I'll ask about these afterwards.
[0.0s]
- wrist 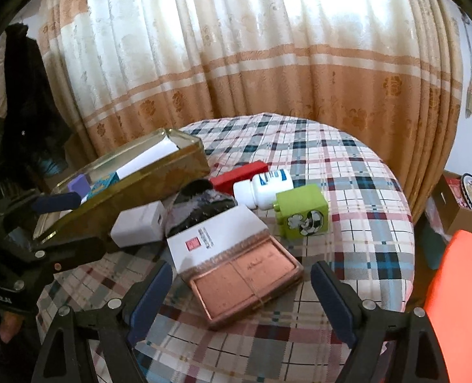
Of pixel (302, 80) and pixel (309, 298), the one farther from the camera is pixel (302, 80).
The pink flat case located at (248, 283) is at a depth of 12.1 centimeters.
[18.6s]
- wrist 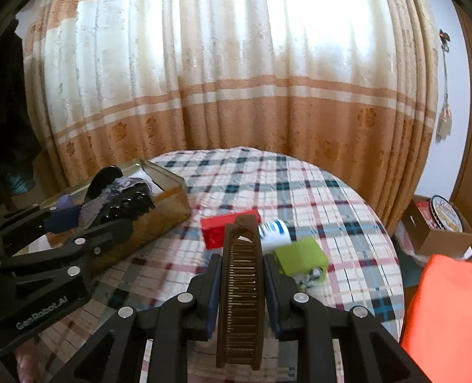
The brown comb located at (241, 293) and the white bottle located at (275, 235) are 8.5 centimeters apart.
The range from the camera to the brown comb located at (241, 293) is 9.5 centimeters.
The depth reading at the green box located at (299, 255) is 15.0 centimeters.
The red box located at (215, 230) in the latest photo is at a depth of 19.7 centimeters.
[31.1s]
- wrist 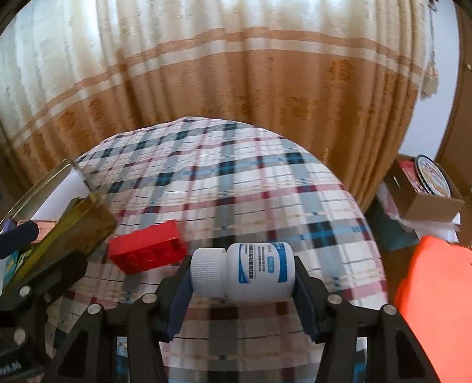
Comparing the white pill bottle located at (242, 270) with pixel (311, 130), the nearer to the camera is the white pill bottle located at (242, 270).
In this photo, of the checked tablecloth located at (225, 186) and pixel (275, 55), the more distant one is pixel (275, 55).
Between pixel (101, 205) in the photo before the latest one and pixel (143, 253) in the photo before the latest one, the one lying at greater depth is pixel (143, 253) in the photo before the latest one.
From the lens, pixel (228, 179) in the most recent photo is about 21.9 centimeters away.
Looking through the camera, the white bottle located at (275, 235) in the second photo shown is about 17.2 centimeters away.
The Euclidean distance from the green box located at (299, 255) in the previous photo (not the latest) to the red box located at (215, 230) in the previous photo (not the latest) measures 8.9 centimeters.
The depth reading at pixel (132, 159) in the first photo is 38.2 centimeters.
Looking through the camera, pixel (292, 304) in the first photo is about 11.0 centimeters away.
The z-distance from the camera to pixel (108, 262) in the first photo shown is 18.1 centimeters.
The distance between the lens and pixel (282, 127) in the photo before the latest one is 58.9 centimeters.
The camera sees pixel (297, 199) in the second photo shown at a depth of 27.0 centimeters.
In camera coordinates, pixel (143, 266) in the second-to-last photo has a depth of 19.1 centimeters.
